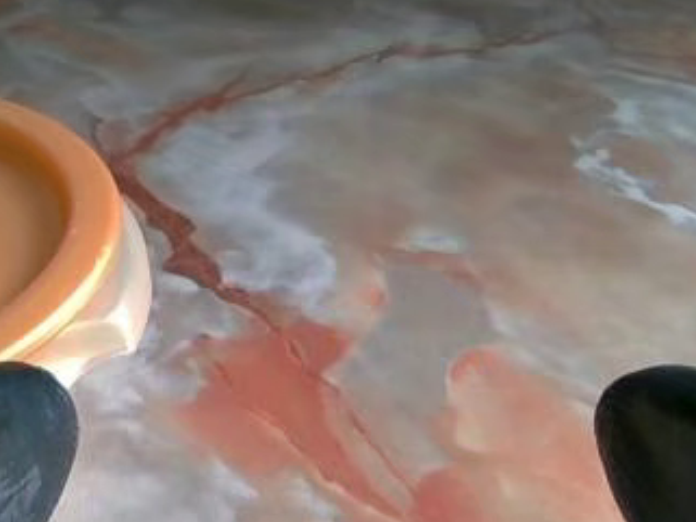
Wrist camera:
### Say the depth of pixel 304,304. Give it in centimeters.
Around 26.5 cm

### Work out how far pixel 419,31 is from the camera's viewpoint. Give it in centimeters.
Around 48.1 cm

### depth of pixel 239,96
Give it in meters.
Around 0.386 m

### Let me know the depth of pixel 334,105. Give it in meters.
Around 0.389 m

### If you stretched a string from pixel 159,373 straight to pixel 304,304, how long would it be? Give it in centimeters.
Around 5.3 cm

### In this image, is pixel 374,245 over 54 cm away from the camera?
No

